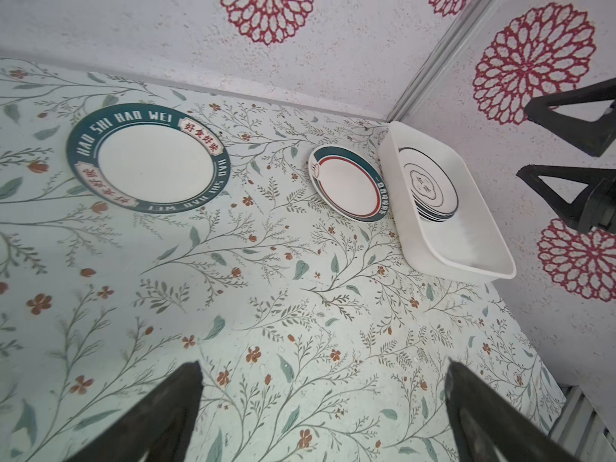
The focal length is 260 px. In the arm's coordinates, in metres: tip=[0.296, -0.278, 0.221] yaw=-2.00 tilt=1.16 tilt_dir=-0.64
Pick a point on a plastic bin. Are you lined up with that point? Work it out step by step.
Plastic bin: at (410, 223)
Going straight down, the gripper lands at: (227, 412)
Error right in the image ≈ 0.253 m
Error up in the image ≈ 0.270 m
Image right, in the arm's axes = (cos(yaw), sin(yaw)) = (cos(-2.00), sin(-2.00)) = (-0.416, -0.909)
Image up, in the arm's axes = (-sin(yaw), cos(yaw)) = (0.909, -0.416)
Move = error right × image right + error up × image up = 0.253 × (-0.416, -0.909) + 0.270 × (0.909, -0.416) = (0.140, -0.342) m
New position = tip + move = (0.296, -0.278) + (0.140, -0.342) = (0.436, -0.620) m
Length of the move = √(0.140² + (-0.342)²) = 0.370 m
Lined up (within 0.02 m)? 0.370 ≥ 0.02, so no
